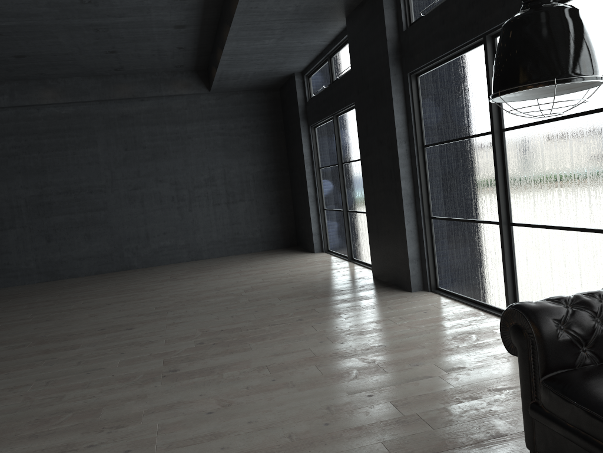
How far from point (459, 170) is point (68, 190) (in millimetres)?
9020

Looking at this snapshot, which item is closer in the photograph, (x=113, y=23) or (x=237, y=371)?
(x=237, y=371)

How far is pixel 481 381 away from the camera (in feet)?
12.0

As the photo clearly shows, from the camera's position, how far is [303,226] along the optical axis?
11.9 metres

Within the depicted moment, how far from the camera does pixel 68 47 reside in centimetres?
916

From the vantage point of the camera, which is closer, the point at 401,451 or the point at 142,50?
the point at 401,451

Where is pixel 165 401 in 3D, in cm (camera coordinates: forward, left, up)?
(393, 102, -136)

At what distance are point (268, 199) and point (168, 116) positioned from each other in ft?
9.84

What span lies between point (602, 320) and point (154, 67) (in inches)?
414

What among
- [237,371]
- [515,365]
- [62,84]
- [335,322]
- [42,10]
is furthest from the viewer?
[62,84]

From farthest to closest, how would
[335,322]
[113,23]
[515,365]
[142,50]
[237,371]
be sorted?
[142,50] → [113,23] → [335,322] → [237,371] → [515,365]

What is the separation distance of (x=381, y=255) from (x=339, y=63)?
3.56 meters

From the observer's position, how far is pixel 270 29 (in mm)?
7736

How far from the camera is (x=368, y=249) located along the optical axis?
8682 millimetres

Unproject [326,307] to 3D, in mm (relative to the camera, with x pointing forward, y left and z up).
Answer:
(6279, -301, -1037)

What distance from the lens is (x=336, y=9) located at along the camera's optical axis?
7140 millimetres

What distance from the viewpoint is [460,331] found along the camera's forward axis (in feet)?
15.8

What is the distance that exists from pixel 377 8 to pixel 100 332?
5.21 metres

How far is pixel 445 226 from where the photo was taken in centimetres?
608

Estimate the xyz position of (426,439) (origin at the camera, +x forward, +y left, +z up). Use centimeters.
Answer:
(295, -71, -123)

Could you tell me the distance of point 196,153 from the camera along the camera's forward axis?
39.7 feet

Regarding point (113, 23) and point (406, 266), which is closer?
point (406, 266)

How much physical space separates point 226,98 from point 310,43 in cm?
394
